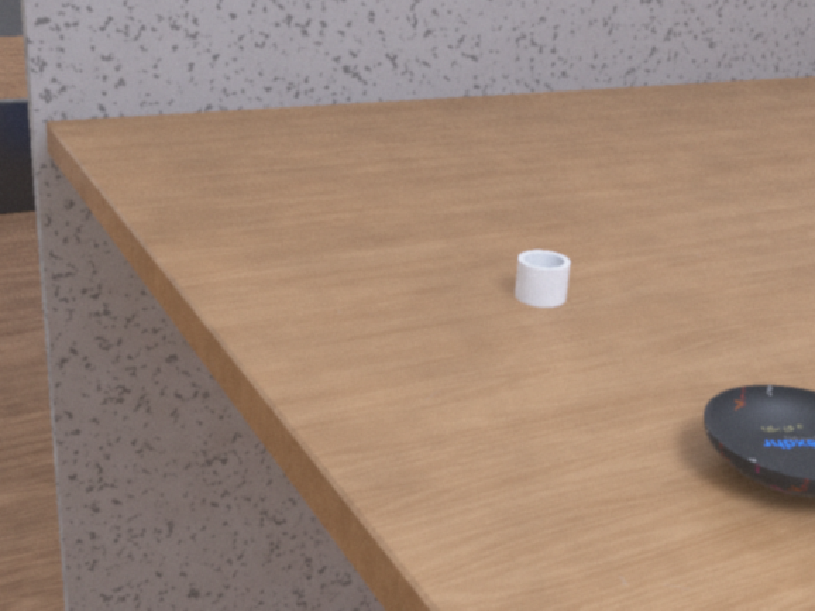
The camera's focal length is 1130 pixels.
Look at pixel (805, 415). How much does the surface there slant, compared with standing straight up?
46 degrees
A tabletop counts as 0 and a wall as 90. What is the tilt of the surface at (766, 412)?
41 degrees
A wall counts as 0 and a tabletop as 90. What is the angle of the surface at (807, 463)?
90 degrees
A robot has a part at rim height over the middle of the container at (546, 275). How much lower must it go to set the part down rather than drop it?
0.02 m
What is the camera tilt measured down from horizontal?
24 degrees
